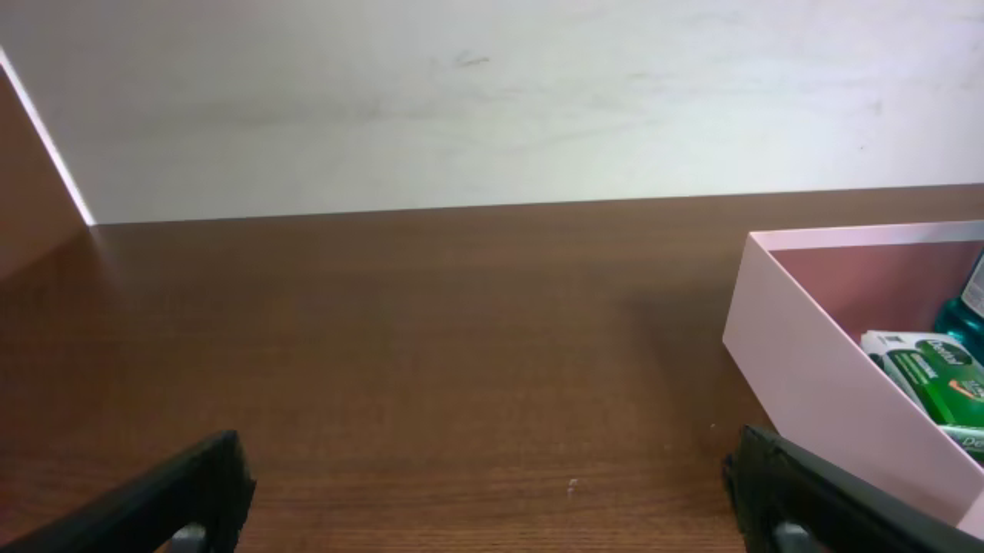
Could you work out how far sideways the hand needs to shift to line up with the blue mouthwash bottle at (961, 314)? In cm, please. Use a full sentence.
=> The lateral shift required before the jaws line up with the blue mouthwash bottle at (961, 314) is 32.1 cm right.
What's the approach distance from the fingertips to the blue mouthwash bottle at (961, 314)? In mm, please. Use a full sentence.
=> The blue mouthwash bottle at (961, 314) lies ahead of the gripper tips, along the gripper axis, by 223 mm.
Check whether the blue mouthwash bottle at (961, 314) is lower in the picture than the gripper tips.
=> No.
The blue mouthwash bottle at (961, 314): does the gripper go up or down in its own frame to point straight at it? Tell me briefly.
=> The gripper should go down.
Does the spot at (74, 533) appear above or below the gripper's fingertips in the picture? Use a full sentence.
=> In the picture, the spot at (74, 533) is below the gripper's fingertips.
